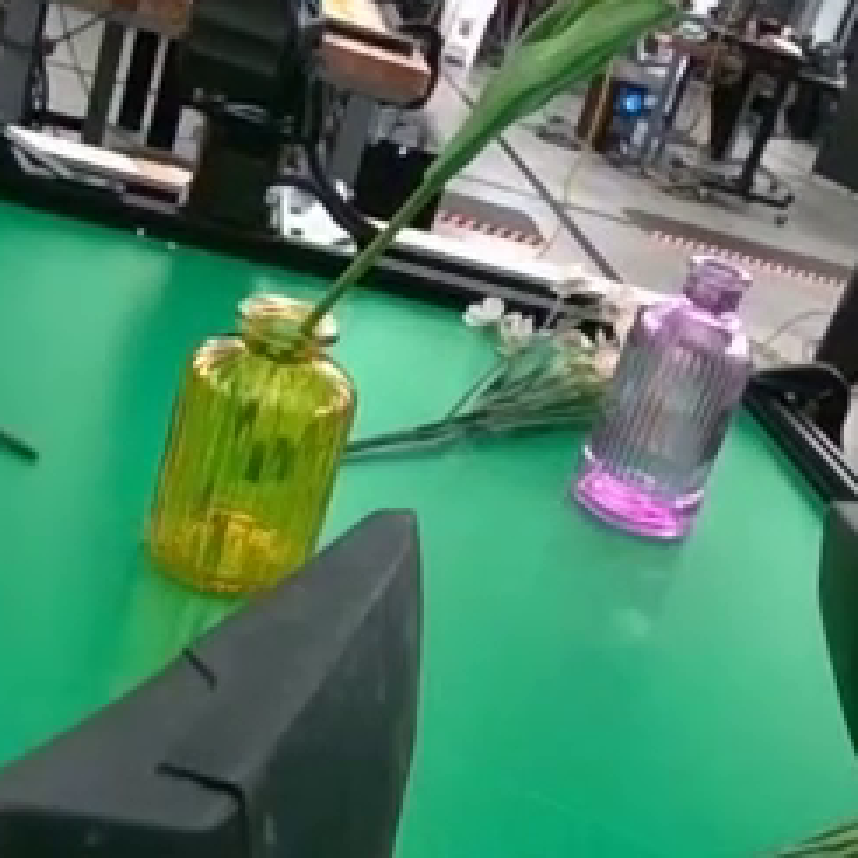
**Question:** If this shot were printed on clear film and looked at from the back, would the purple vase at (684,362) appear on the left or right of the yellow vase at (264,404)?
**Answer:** left

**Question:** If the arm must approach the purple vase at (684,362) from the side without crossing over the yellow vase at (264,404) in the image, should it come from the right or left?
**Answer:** right

